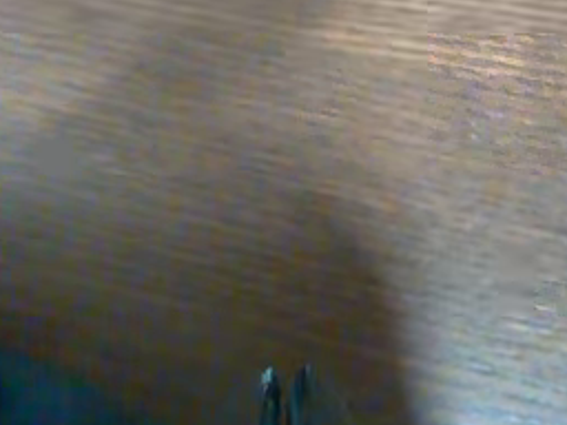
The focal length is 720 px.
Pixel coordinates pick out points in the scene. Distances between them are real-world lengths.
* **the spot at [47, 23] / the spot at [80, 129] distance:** 3 centimeters
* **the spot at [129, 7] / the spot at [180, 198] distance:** 5 centimeters
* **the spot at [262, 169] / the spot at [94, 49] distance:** 5 centimeters
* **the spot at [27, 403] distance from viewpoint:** 19 centimeters
